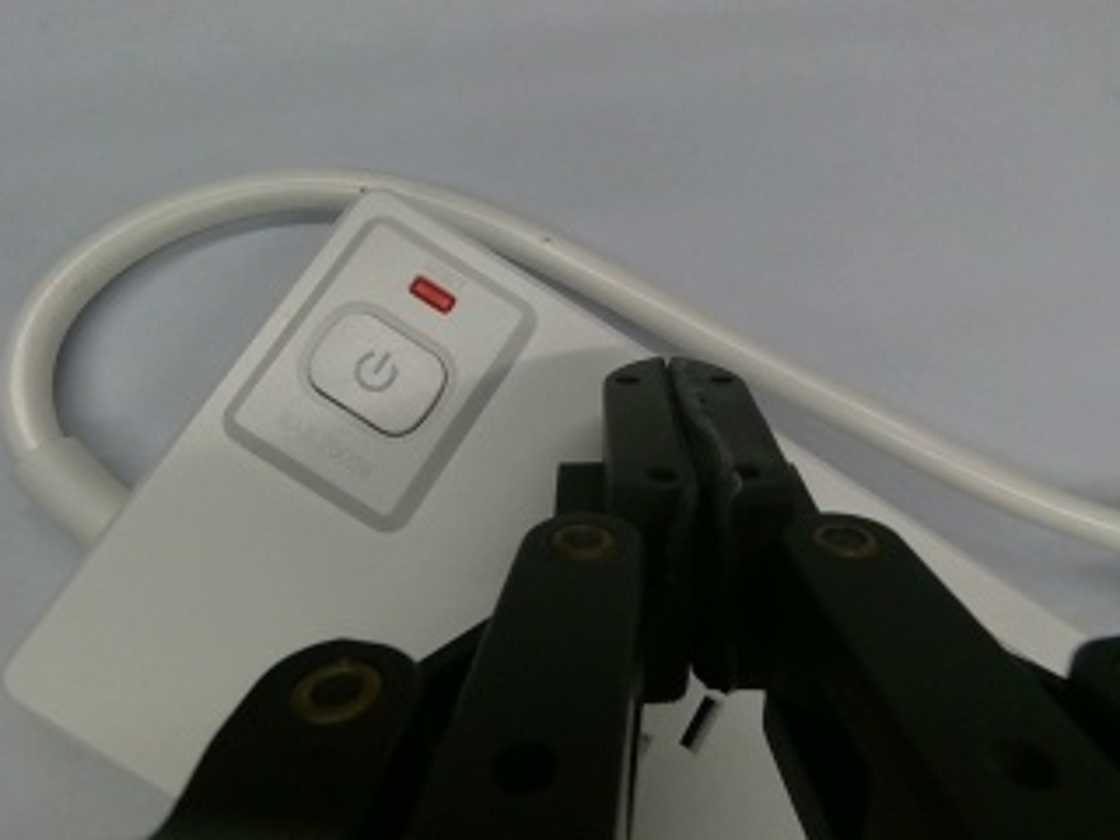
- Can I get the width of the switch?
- 1.8 cm
